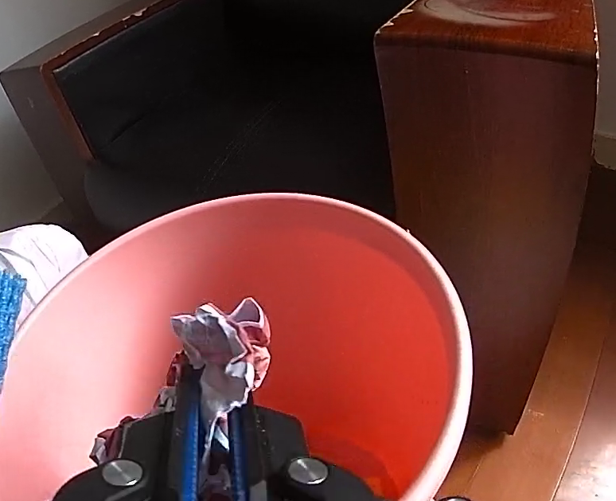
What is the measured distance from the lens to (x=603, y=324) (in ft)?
2.399

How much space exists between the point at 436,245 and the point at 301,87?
1.424 feet

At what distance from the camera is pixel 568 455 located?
1.938 ft

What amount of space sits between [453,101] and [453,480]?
19.64 inches

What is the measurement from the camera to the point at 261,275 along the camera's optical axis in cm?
29.9

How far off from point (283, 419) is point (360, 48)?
83.9 centimetres

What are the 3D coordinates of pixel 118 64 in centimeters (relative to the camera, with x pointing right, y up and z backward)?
(-31.6, 32.3, -75.5)

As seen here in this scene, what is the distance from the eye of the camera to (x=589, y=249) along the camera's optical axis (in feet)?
2.824

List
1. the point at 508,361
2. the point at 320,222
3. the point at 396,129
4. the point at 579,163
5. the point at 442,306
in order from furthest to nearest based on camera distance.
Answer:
the point at 508,361 → the point at 396,129 → the point at 579,163 → the point at 320,222 → the point at 442,306

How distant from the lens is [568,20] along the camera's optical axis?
33.6 cm

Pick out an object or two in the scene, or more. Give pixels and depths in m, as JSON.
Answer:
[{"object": "pink bin", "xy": [440, 307], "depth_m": 0.202}]

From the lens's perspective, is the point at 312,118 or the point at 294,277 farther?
the point at 312,118

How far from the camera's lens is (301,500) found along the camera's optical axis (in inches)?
2.98

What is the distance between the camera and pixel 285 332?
0.321 metres

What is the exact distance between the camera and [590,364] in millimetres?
687

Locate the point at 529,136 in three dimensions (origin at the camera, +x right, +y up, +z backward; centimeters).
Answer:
(17.5, 8.5, -34.6)

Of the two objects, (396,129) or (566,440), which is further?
(566,440)

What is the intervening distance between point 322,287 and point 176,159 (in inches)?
18.38
